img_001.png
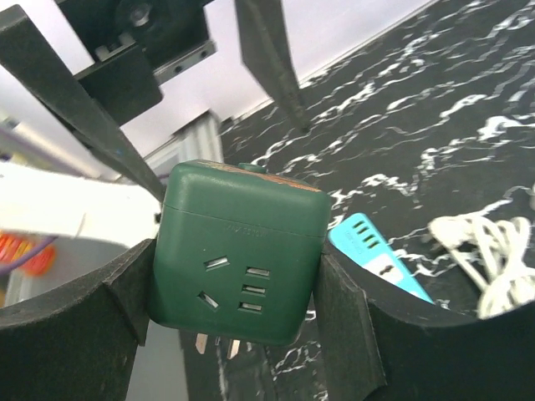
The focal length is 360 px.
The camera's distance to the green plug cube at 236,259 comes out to five inches.
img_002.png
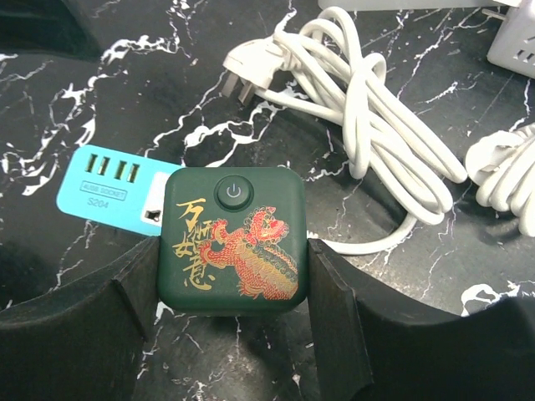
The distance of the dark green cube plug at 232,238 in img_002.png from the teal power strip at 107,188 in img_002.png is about five inches.
